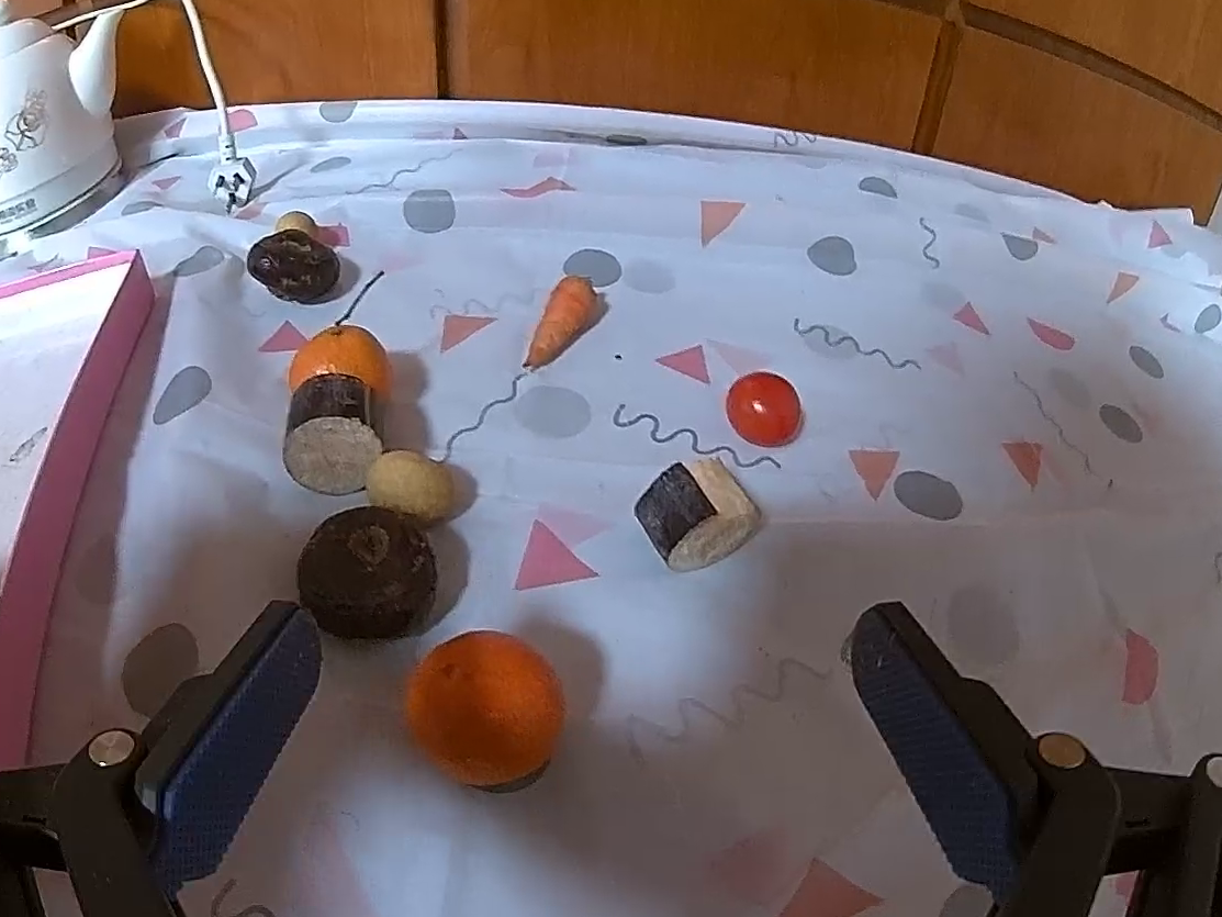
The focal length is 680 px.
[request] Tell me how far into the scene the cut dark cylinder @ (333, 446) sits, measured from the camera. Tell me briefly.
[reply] Maybe 217 millimetres.
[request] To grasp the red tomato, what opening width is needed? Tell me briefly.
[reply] I'd put it at 31 millimetres.
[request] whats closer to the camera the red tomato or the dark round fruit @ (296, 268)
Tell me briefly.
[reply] Should be the red tomato.
